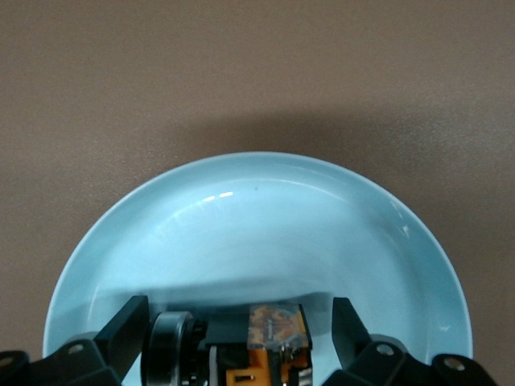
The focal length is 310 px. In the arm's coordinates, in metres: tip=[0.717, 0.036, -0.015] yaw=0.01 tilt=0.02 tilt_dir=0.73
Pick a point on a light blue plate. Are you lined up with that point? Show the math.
Light blue plate: at (265, 209)
Spot straight below the gripper: (240, 314)
Gap right in the image ≈ 0.014 m
Gap up in the image ≈ 0.058 m
Image right, in the arm's axes = (cos(yaw), sin(yaw)) = (cos(0.01), sin(0.01)) = (1.000, 0.010)
Image up, in the arm's axes = (-sin(yaw), cos(yaw)) = (-0.010, 1.000)
Move = gap right · image right + gap up · image up = 0.014 · (1.000, 0.010) + 0.058 · (-0.010, 1.000) = (0.013, 0.058) m
Target = tip + move = (0.717, 0.036) + (0.013, 0.058) = (0.730, 0.094) m
Distance to move = √(0.013² + 0.058²) = 0.059 m
Lined up (within 0.02 m)? 0.059 ≥ 0.02, so no
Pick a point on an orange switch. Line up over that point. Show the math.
Orange switch: at (278, 330)
Spot straight below the gripper: (240, 314)
Gap right in the image ≈ 0.017 m
Gap up in the image ≈ 0.010 m, ignoring height (the point only appears below the landing spot because of the viewpoint)
Image right, in the arm's axes = (cos(yaw), sin(yaw)) = (cos(0.01), sin(0.01)) = (1.000, 0.010)
Image up, in the arm's axes = (-sin(yaw), cos(yaw)) = (-0.010, 1.000)
Move = gap right · image right + gap up · image up = 0.017 · (1.000, 0.010) + 0.010 · (-0.010, 1.000) = (0.017, 0.010) m
Target = tip + move = (0.717, 0.036) + (0.017, 0.010) = (0.734, 0.046) m
Distance to move = √(0.017² + 0.010²) = 0.01972 m
Lined up before moving (within 0.02 m)? 0.01972 < 0.02, so yes
